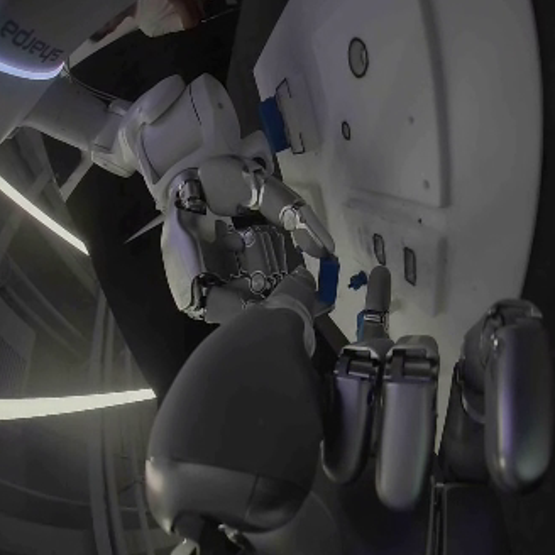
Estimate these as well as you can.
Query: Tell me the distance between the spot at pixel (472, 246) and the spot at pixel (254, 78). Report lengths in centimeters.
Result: 43.2
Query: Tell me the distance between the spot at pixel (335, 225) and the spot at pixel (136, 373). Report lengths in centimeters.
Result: 298.3
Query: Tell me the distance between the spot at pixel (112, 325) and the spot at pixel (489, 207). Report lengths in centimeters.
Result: 327.1
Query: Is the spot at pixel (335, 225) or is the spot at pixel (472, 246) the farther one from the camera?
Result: spot at pixel (335, 225)
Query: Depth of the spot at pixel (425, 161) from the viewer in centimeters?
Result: 10.6
